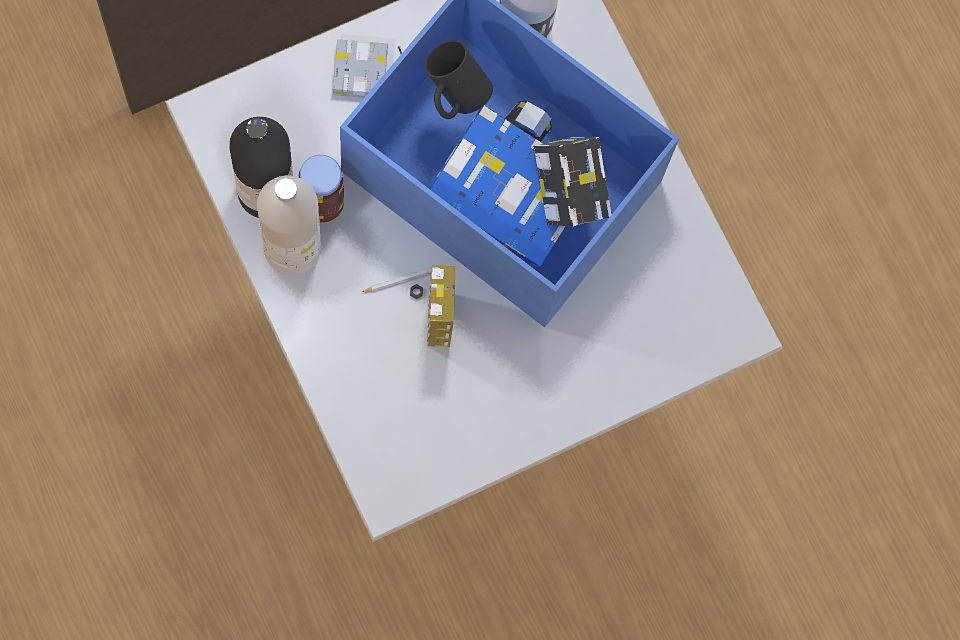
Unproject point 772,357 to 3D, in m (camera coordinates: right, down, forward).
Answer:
(0.568, 0.073, 4.556)

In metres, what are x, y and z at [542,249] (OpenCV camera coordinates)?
(0.093, -0.105, 3.495)

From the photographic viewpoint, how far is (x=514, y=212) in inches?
137.41

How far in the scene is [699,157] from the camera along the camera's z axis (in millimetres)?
4646

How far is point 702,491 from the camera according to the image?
448.7cm

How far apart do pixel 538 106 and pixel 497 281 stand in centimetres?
31.0

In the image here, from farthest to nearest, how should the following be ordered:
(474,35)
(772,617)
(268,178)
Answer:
(772,617) > (474,35) > (268,178)

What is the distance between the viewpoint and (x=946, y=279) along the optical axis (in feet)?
15.127

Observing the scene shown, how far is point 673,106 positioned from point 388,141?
114.9 cm

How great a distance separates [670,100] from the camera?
15.328 ft

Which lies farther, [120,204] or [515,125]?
[120,204]

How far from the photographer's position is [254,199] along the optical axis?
3.527 m

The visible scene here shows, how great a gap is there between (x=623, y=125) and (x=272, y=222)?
0.567m

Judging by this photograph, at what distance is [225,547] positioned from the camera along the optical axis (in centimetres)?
441.8

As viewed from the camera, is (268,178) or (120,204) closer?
(268,178)

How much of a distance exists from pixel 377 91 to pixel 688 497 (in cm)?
134.6

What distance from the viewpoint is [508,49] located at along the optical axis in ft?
11.844
